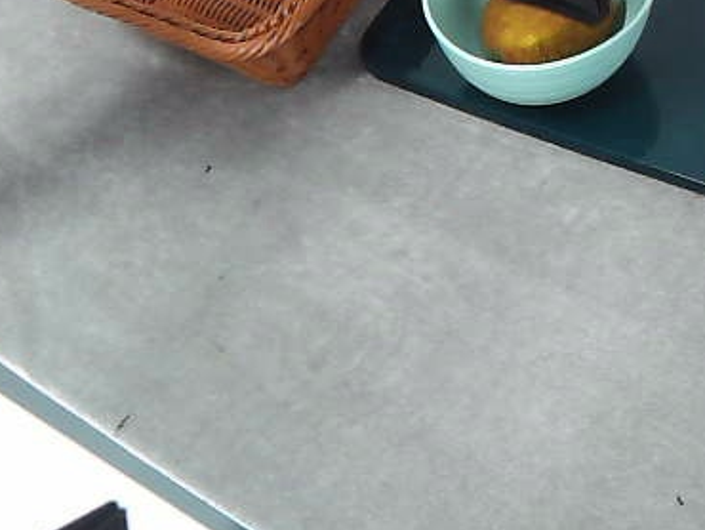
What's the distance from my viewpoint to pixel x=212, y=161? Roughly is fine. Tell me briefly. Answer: Roughly 0.52 metres.
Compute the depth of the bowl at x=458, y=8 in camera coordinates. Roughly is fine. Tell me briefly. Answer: I'd estimate 0.47 metres.
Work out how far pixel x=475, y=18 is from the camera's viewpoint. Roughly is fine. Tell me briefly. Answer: I'd say 0.48 metres.
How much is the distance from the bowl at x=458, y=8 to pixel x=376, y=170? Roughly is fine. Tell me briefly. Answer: Best guess: 0.10 metres.
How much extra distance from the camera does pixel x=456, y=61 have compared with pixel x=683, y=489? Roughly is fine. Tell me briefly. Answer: Just about 0.09 metres.
